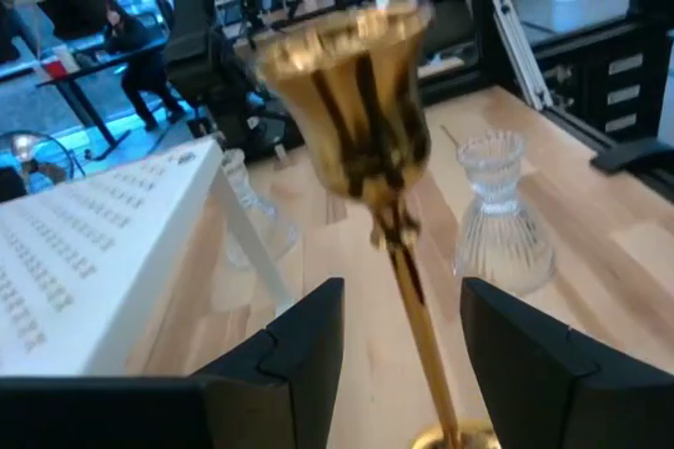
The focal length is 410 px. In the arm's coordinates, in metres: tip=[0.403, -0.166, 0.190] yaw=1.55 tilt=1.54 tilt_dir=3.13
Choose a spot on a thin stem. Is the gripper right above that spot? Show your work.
Thin stem: pixel (406, 299)
Spot straight below the gripper: (406, 298)
Error right in the image ≈ 0.000 m
Error up in the image ≈ 0.002 m
Image right, in the arm's axes = (cos(yaw), sin(yaw)) = (cos(1.55), sin(1.55)) = (0.021, 1.000)
Image up, in the arm's axes = (-sin(yaw), cos(yaw)) = (-1.000, 0.021)
Move = error right × image right + error up × image up = 0.000 × (0.021, 1.000) + 0.002 × (-1.000, 0.021) = (-0.002, 0.000) m
New position = tip + move = (0.403, -0.166) + (-0.002, 0.000) = (0.401, -0.166) m
Length of the move = √((-0.002)² + 0.000²) = 0.002 m
Lined up (within 0.02 m)? 0.002 < 0.02, so yes
